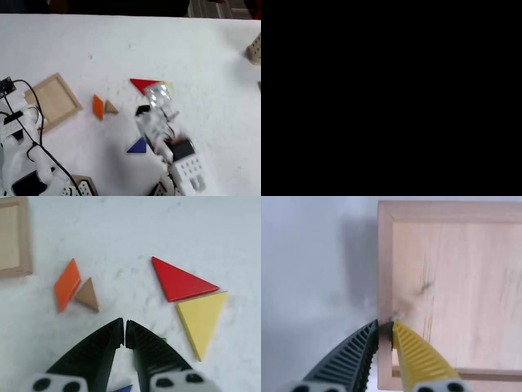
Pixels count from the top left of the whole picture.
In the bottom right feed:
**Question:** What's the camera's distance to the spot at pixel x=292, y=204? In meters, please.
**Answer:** 0.132 m

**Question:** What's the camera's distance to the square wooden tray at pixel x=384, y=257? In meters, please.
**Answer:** 0.121 m

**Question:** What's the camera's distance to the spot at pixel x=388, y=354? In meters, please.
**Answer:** 0.128 m

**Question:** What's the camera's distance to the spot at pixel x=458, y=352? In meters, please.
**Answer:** 0.147 m

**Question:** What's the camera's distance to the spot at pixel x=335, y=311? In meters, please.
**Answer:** 0.144 m

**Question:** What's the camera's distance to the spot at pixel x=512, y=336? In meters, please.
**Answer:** 0.145 m

